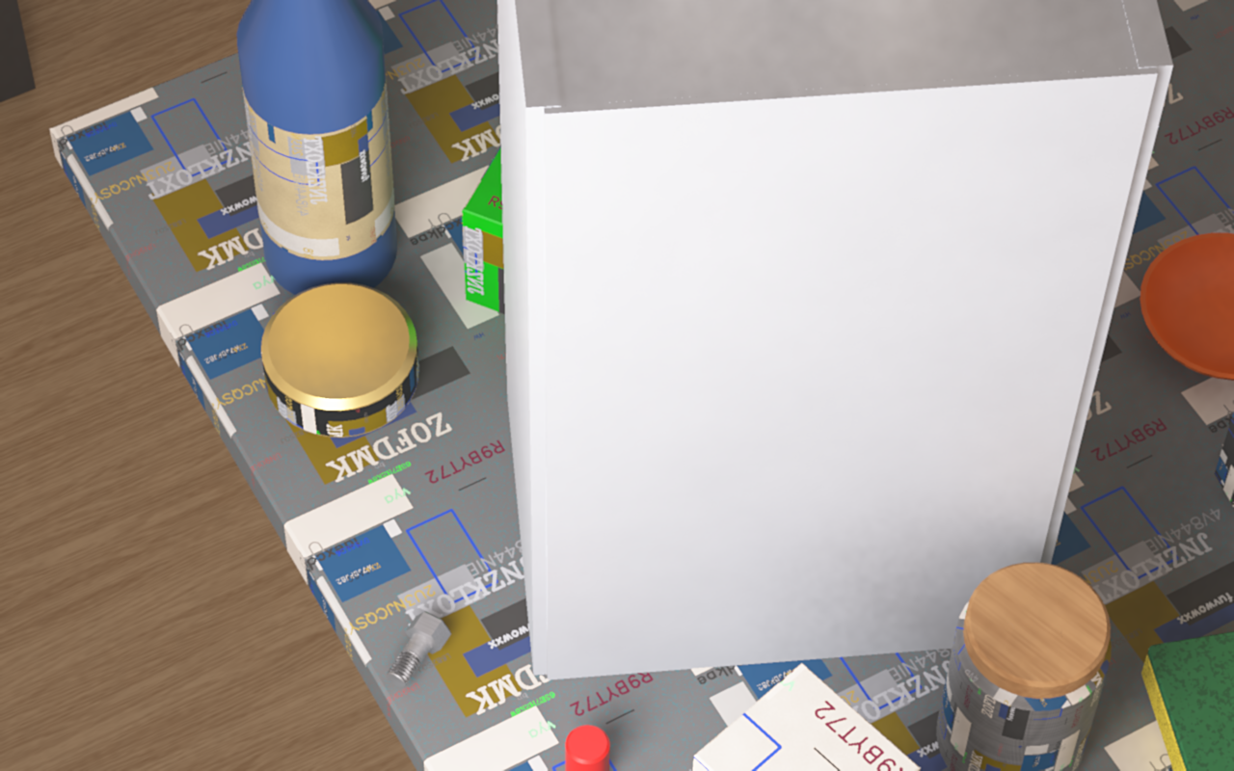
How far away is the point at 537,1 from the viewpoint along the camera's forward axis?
131.0 cm

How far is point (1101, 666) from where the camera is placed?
1549 millimetres

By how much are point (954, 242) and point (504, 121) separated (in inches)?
9.80

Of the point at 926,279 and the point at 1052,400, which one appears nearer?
the point at 926,279

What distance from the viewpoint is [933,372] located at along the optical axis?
4.782 feet

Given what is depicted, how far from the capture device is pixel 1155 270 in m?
1.788

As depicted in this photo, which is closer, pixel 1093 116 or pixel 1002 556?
pixel 1093 116

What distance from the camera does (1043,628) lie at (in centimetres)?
154.1

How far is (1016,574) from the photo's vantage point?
1.558 metres

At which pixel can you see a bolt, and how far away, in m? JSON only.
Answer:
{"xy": [418, 646], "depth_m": 1.653}

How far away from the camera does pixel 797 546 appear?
1.574 metres

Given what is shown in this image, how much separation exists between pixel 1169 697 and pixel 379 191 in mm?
503

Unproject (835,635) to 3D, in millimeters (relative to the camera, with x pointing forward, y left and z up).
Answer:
(1651, -113, -130)

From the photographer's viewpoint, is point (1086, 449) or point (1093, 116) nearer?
point (1093, 116)

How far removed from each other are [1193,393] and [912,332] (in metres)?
0.388

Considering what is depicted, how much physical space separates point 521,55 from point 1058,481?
0.401m

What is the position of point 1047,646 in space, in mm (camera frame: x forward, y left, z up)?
(1535, -207, -126)

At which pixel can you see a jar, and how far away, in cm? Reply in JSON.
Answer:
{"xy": [1025, 672], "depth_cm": 152.7}

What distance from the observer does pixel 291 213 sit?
1732 millimetres
